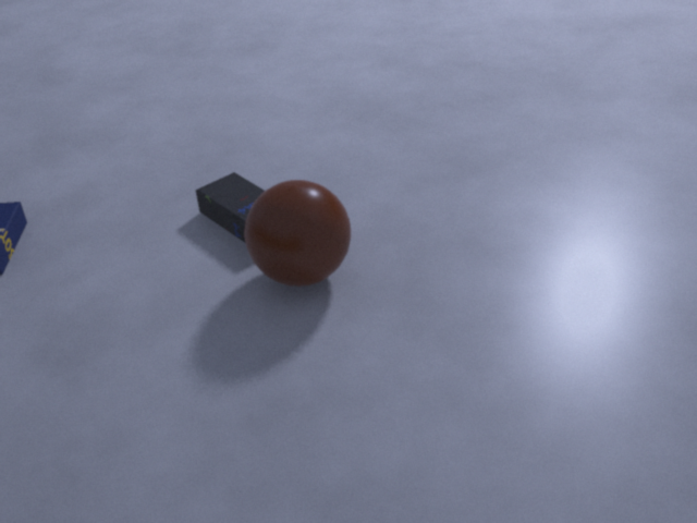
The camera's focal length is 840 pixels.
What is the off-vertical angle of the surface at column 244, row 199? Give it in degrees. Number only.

90

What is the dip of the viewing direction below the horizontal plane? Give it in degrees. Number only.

36

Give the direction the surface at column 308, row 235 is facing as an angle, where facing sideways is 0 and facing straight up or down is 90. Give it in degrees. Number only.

28

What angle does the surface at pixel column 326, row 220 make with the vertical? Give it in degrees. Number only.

38

